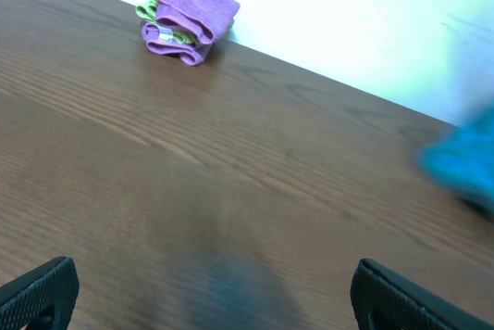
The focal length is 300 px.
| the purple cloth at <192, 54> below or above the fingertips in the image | above |
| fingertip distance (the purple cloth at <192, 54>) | 16.4in |
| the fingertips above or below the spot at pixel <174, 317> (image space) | above |
